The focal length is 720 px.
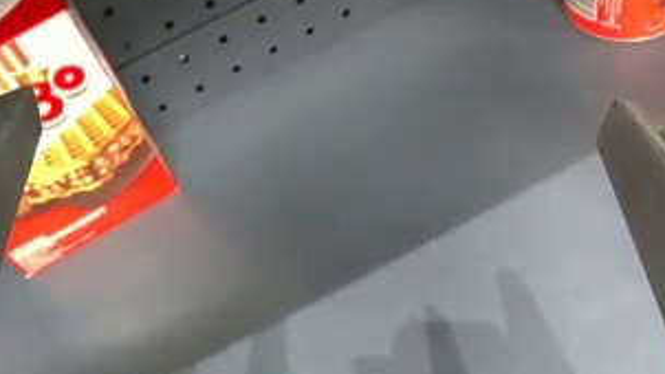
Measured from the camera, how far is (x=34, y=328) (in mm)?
345

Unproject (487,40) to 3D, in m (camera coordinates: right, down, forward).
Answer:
(0.087, -0.082, 0.413)

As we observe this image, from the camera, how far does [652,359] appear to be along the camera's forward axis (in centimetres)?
29.8

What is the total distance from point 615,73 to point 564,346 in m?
0.15

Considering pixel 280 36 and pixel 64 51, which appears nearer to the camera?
pixel 64 51

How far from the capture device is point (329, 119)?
398mm

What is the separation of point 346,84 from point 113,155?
14.3 centimetres

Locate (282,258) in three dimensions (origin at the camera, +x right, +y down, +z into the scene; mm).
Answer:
(-23, 34, 351)

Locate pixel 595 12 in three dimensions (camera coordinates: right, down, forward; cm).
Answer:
(13.6, -9.1, 38.7)

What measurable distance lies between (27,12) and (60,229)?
0.12 m

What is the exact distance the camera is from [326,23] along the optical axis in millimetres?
408

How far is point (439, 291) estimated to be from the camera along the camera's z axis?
32.9cm

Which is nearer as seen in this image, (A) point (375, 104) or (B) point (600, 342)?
(B) point (600, 342)

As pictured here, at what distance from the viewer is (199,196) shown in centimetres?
38.0

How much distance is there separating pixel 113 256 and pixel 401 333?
150 mm

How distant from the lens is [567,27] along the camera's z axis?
0.41m

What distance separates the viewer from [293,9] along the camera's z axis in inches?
15.38

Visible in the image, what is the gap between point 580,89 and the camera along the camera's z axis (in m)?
0.38

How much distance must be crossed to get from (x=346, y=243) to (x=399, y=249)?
25 mm

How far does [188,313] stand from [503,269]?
14.4 centimetres
